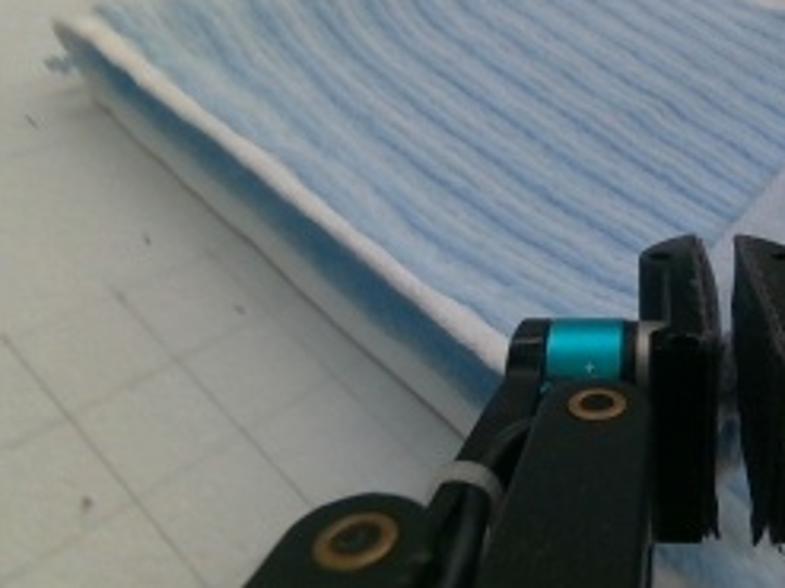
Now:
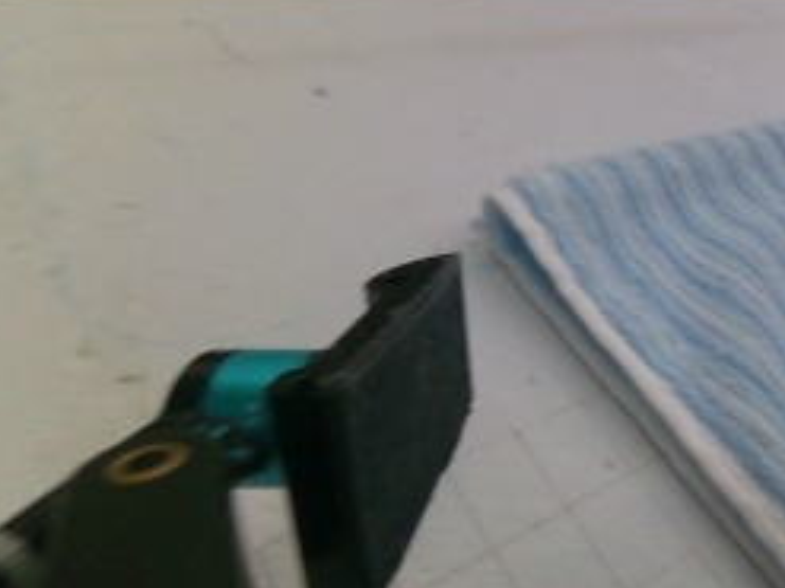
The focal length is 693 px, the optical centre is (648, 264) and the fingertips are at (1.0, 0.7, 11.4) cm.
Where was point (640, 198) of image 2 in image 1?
[279, 21]
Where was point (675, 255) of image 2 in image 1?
[318, 74]
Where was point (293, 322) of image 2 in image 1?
out of view
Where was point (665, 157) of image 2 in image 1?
out of view
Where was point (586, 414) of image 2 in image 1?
[215, 265]
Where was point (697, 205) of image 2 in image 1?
[361, 28]
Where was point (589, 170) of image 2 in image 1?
out of view
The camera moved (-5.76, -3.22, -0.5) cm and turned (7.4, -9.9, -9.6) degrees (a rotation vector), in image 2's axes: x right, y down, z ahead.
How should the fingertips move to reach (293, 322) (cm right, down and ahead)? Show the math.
In image 1: out of view, so can't triangulate
Depth by eye ≈ 18.0 cm
Right of the camera = (x − centre x) × depth / focal length = (293 − 648) × 18.0 / 693 = -9.2 cm
Down from the camera = (y − centre y) × depth / focal length = (322 − 264) × 18.0 / 693 = 1.5 cm
Offset = (right, down, depth) − fingertips = (-9.2, 1.5, 18.0) − (1.0, 0.7, 11.4) = (-10.2, 0.8, 6.6) cm
Between the fingers? no
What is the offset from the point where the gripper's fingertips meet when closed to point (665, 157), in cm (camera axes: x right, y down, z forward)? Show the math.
In image 1: out of view, so can't triangulate
Depth by eye ≈ 26.3 cm
Right of the camera = (x − centre x) × depth / focal length = (665 − 648) × 26.3 / 693 = 0.6 cm
Down from the camera = (y − centre y) × depth / focal length = (157 − 264) × 26.3 / 693 = -4.1 cm
Offset = (right, down, depth) − fingertips = (0.6, -4.1, 26.3) − (1.0, 0.7, 11.4) = (-0.4, -4.8, 14.9) cm
Between the fingers? no
